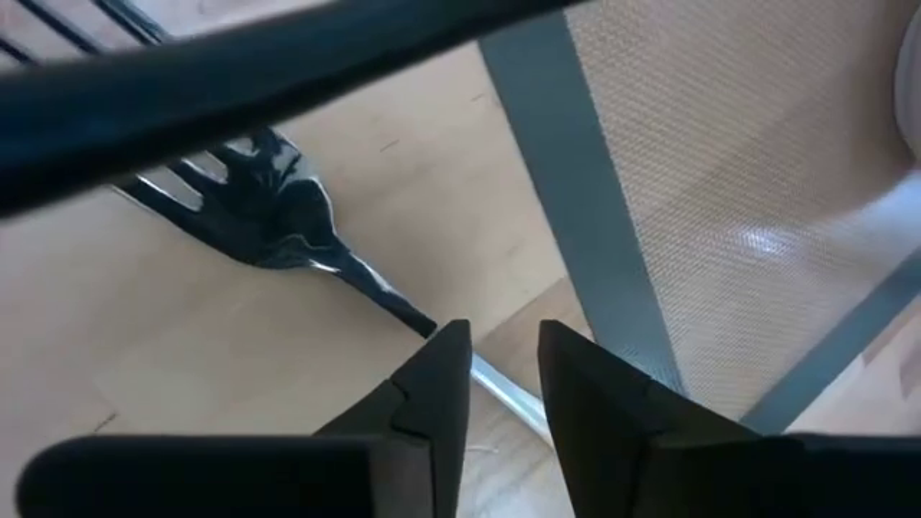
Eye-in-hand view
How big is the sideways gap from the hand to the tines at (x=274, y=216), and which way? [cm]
4.6 cm to the left
